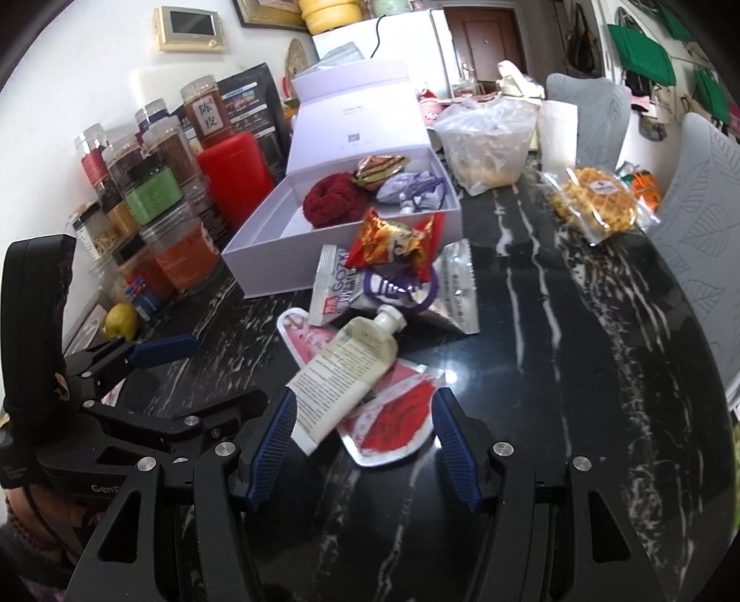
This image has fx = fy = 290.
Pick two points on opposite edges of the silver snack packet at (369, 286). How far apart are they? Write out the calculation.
True span ~ 12.2 cm
Opposite edges: (313, 286), (475, 286)
Span in pixels = 475 - 313 = 162 px
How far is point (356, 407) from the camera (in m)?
0.160
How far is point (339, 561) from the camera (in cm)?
10.7
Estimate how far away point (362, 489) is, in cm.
13.5
